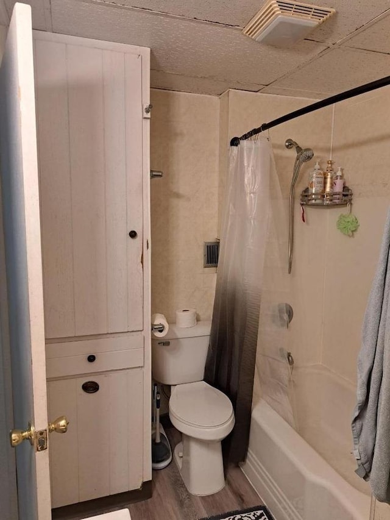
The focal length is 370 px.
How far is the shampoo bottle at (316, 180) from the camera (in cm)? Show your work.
Opposite edges: (317, 160), (314, 199)
Actual span ≈ 24.3 cm
Span in the image = √((317 − 314)² + (199 − 160)²) = 39 px
Distance = focal length × actual span ÷ span in the image = 370 × 24.3 ÷ 39 = 230.5 cm
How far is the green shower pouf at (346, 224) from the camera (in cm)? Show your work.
Opposite edges: (349, 212), (349, 237)
Actual span ≈ 15.2 cm
Span in the image = 237 − 212 = 25 px
Distance = focal length × actual span ÷ span in the image = 370 × 15.2 ÷ 25 = 225.0 cm
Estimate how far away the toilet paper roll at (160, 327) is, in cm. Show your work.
Opposite edges: (160, 313), (160, 338)
Actual span ≈ 13.1 cm
Span in the image = 338 − 313 = 25 px
Distance = focal length × actual span ÷ span in the image = 370 × 13.1 ÷ 25 = 193.9 cm
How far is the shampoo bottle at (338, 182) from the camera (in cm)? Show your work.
Opposite edges: (340, 167), (336, 201)
Actual span ≈ 21.1 cm
Span in the image = √((340 − 336)² + (201 − 167)²) = 34 px
Distance = focal length × actual span ÷ span in the image = 370 × 21.1 ÷ 34 = 229.6 cm
